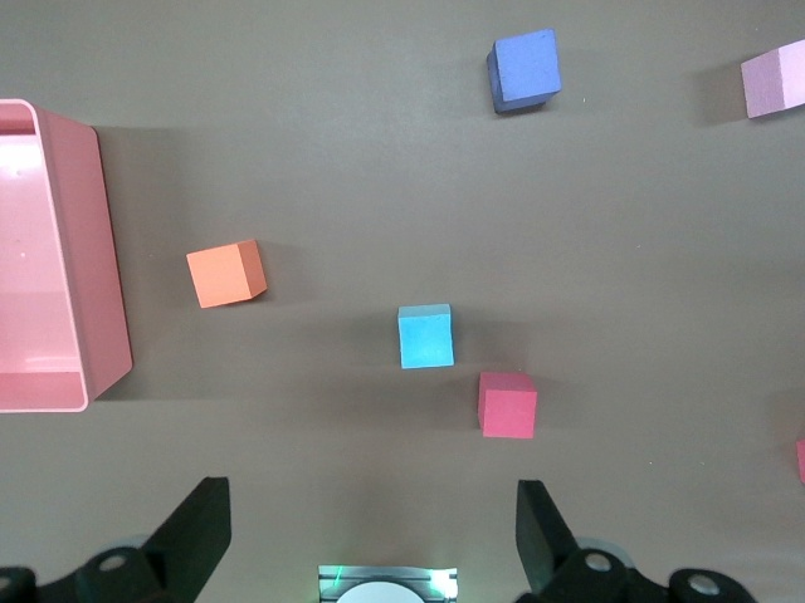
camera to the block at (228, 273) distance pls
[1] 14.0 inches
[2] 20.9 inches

2

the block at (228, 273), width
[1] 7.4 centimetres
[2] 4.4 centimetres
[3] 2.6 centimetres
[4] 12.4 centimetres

1

